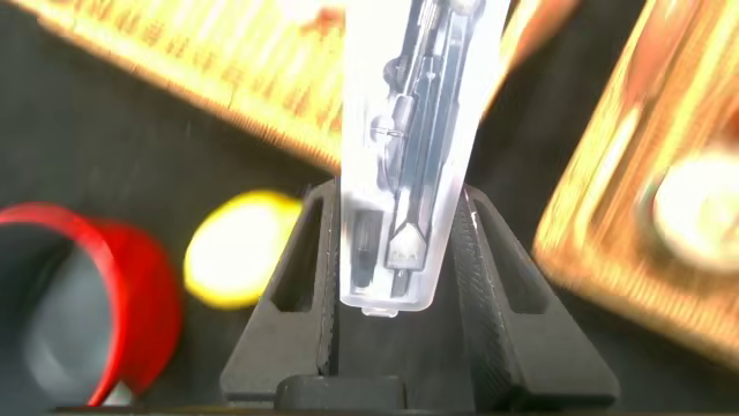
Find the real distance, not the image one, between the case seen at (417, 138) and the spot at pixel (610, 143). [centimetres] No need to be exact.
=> 17 cm
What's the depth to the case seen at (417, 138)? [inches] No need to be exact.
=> 4 in
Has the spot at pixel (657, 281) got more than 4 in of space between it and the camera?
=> Yes
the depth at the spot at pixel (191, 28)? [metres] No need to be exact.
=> 0.31 m
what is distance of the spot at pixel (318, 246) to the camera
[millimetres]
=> 99 mm
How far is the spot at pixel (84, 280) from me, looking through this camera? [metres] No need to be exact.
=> 0.30 m
